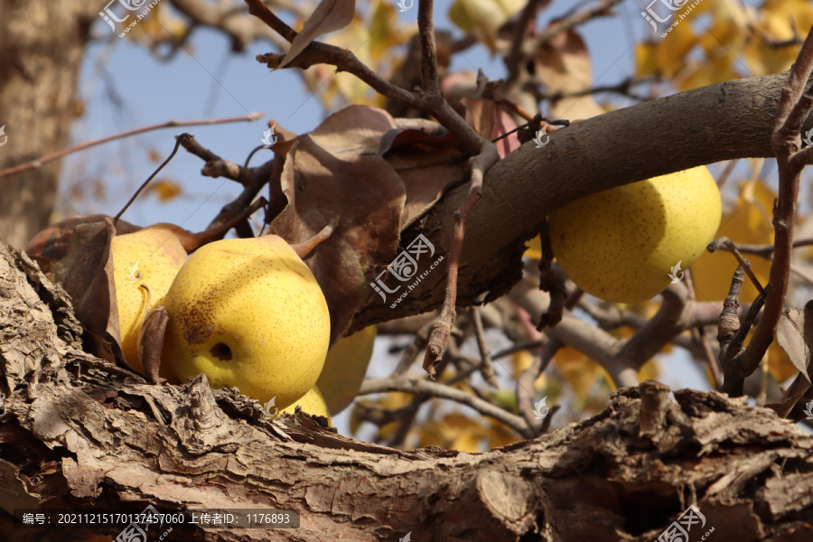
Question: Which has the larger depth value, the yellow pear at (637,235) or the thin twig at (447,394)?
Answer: The thin twig.

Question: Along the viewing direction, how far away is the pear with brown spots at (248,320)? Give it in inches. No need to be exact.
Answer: About 15 inches.

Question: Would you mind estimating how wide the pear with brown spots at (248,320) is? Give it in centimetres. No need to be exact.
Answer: About 6 centimetres.

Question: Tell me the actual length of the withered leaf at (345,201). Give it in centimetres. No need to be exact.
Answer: About 9 centimetres.

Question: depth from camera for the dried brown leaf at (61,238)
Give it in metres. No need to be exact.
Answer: About 0.45 metres.

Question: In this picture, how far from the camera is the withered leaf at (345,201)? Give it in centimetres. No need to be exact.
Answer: About 43 centimetres.

